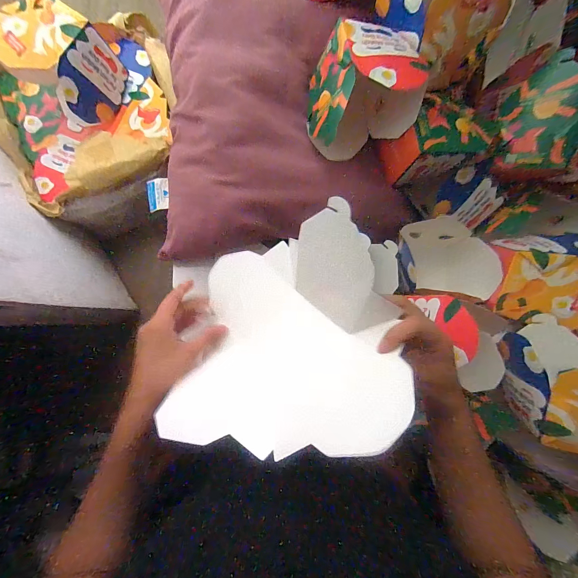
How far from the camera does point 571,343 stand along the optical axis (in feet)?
1.17

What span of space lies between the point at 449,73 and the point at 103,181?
0.52 meters

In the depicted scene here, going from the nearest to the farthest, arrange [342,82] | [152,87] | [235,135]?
[342,82]
[235,135]
[152,87]

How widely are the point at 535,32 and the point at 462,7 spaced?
0.22 metres

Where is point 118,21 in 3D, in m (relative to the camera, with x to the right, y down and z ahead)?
(-0.288, -0.451, 0.478)

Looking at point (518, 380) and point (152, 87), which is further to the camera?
point (152, 87)

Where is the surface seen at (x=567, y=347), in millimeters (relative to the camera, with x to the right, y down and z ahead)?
(347, 73, 354)

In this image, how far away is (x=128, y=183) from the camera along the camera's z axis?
1.518ft

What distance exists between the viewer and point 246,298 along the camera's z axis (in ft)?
1.19

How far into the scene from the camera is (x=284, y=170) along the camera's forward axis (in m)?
0.40

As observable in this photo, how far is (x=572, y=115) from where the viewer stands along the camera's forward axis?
33.5cm

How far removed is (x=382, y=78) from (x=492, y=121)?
0.20 metres

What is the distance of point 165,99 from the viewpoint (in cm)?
48.6

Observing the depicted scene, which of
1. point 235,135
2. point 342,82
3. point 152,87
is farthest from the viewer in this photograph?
point 152,87

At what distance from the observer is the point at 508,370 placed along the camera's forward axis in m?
0.36

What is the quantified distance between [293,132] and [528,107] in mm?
304

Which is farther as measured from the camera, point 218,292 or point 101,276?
point 101,276

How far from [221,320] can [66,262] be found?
0.865 feet

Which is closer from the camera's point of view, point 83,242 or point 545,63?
point 545,63

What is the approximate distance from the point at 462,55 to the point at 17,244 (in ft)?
1.97

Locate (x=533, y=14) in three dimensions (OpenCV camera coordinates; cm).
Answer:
(37.3, -41.9, 43.4)

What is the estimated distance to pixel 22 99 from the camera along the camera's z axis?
1.547 ft

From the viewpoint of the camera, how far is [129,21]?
486mm
